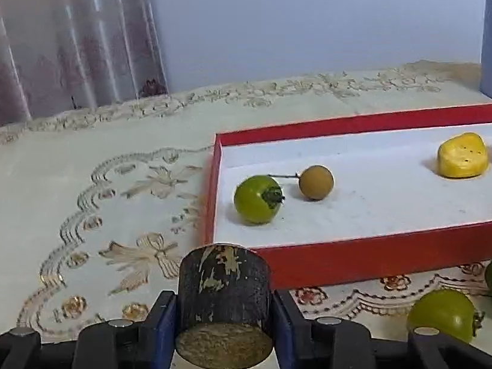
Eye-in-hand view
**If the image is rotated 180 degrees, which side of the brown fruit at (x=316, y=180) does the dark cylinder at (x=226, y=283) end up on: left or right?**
right

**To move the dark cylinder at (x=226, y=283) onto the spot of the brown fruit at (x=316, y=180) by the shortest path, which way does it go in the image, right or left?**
right

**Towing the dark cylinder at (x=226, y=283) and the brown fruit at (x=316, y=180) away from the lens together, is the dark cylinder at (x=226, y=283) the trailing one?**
yes

